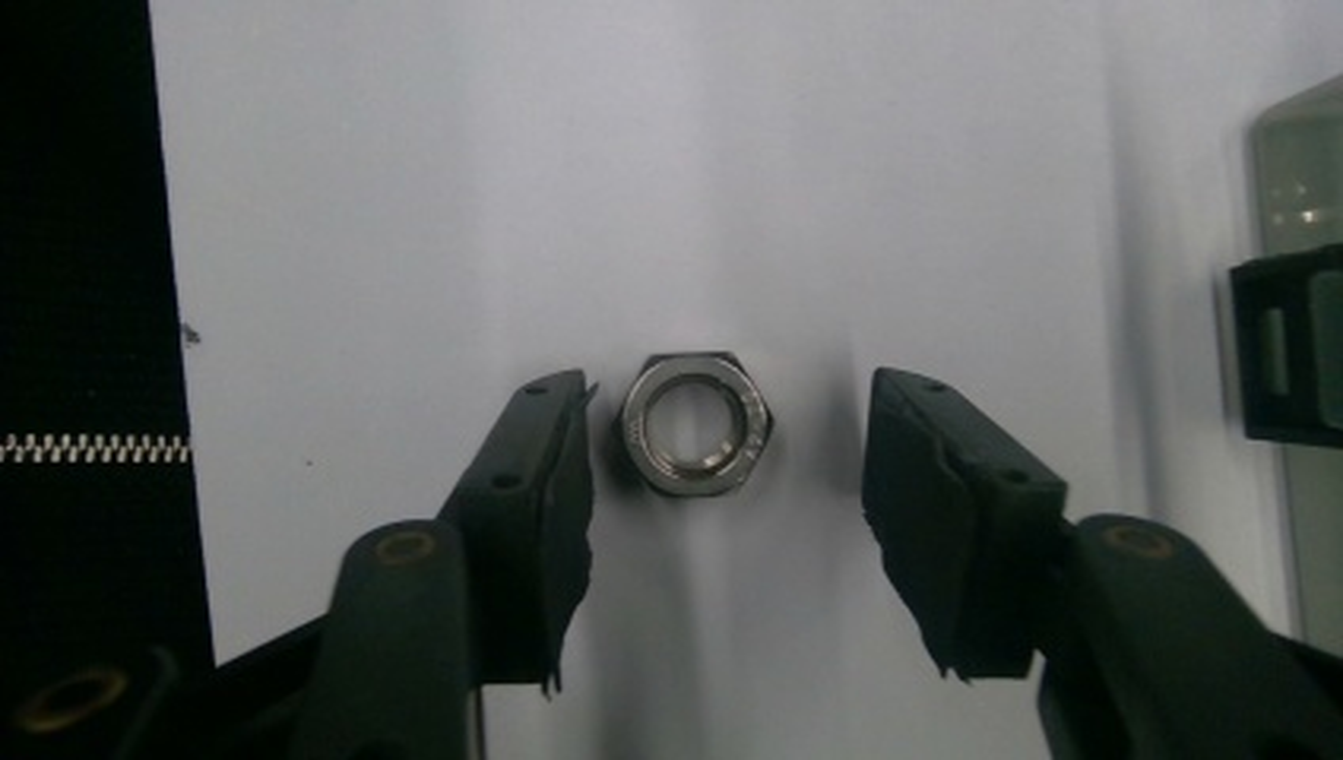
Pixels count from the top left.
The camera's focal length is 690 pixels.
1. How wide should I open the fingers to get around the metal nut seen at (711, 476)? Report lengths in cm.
~2.2 cm
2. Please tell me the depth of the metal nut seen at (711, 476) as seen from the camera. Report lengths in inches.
~3.9 in
